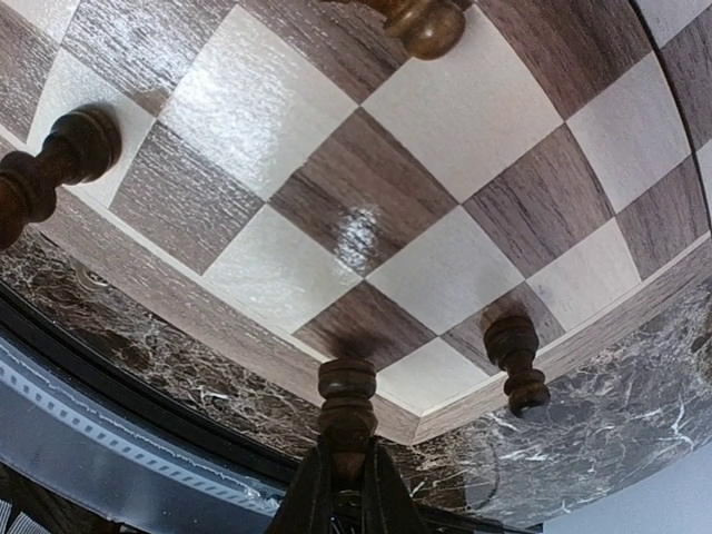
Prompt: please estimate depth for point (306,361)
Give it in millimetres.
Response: around 115 mm

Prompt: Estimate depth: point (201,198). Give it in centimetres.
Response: around 8.1 cm

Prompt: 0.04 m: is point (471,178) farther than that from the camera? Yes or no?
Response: yes

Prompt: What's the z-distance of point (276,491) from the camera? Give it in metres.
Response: around 0.256 m

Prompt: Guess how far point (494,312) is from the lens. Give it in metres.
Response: around 0.100 m

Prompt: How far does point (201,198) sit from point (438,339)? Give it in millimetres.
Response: around 75 mm

